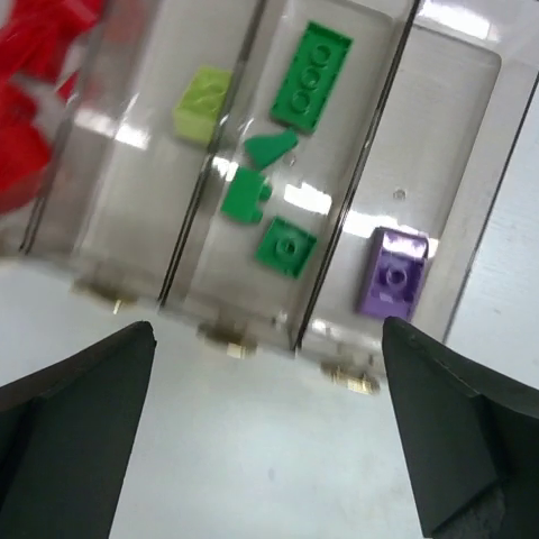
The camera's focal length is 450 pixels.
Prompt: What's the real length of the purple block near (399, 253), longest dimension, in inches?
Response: I'd put the purple block near (399, 253) at 2.2 in.

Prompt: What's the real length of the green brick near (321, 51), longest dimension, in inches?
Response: I'd put the green brick near (321, 51) at 2.6 in.

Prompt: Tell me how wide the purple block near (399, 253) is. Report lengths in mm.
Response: Just about 35 mm.

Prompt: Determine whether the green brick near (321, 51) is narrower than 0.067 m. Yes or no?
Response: Yes.

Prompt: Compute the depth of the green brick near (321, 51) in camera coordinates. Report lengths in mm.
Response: 286 mm or so.

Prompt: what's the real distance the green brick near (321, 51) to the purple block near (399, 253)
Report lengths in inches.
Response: It's about 5.5 in.

